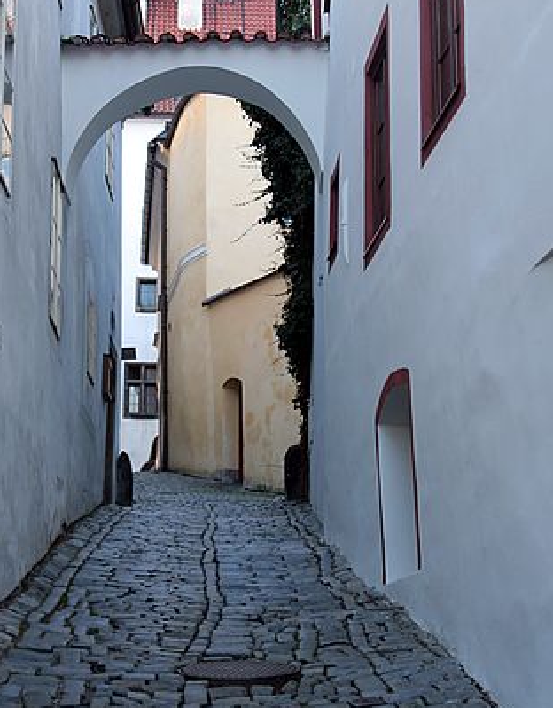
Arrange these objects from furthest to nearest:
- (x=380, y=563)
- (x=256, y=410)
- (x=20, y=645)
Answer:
(x=256, y=410), (x=380, y=563), (x=20, y=645)

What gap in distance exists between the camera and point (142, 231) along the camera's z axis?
1503 inches

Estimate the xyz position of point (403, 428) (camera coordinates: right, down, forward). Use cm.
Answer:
(96, 57, 1079)

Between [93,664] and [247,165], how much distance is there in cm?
1821

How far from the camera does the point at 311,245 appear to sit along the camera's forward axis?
17302 millimetres

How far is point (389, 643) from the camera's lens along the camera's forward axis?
8.70 metres

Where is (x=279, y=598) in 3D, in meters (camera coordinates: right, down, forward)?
(0.02, 1.87, 10.85)

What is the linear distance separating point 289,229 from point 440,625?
1007cm

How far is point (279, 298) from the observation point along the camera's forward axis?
2409 cm

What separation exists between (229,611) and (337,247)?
174 inches

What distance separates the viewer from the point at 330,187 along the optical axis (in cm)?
1455

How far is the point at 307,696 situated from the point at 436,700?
88 centimetres

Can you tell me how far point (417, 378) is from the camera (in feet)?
29.6

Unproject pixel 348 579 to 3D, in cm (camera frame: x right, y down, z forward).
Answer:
(58, 183, 1154)

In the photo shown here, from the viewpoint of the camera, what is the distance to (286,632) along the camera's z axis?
9.50 metres

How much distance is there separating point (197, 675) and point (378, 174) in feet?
15.4

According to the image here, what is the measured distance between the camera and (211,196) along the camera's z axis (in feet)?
93.7

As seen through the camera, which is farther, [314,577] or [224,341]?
[224,341]

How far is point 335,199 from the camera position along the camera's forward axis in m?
14.2

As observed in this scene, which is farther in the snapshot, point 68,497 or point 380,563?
point 68,497

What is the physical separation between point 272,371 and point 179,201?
7573 mm

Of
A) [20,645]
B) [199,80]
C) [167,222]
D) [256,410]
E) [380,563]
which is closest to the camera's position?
[20,645]

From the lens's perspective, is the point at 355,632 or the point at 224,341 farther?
the point at 224,341
